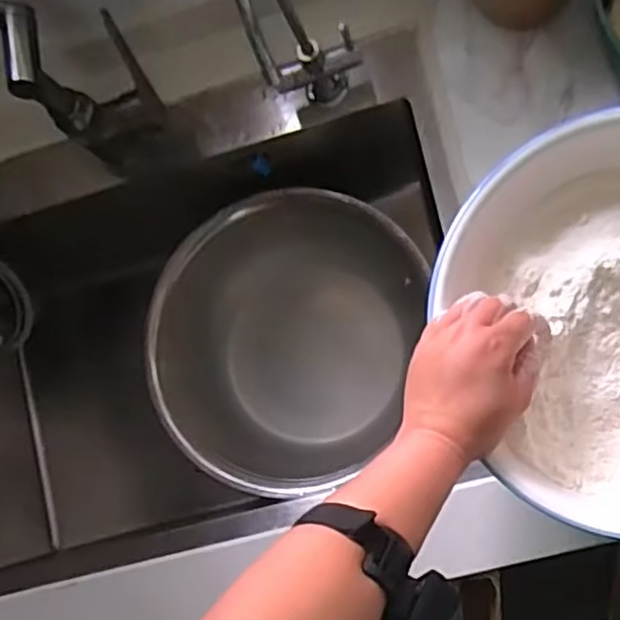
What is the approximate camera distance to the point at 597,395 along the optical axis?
53.7 cm

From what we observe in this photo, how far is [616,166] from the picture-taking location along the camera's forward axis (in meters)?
0.602

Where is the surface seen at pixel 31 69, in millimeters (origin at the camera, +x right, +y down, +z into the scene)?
(-217, -188, 631)

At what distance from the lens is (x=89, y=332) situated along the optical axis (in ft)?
3.688

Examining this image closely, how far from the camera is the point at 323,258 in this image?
2.663 feet

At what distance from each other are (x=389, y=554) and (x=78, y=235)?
0.828m

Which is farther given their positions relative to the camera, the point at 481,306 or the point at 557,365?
the point at 557,365

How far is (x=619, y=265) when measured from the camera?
20.34 inches

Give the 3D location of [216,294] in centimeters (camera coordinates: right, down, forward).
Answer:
(-9.6, -1.1, 79.6)

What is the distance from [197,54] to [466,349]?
46.0cm

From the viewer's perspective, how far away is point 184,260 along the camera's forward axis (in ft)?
2.549

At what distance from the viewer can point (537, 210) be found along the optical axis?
1.875ft

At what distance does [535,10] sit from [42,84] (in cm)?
43.7

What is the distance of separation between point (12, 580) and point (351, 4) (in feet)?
2.300

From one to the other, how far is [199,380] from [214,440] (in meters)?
0.073

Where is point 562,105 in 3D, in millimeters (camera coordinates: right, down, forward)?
(242, -189, 644)

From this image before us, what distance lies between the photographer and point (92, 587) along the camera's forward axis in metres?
0.707

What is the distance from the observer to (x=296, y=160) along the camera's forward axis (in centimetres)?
86.2
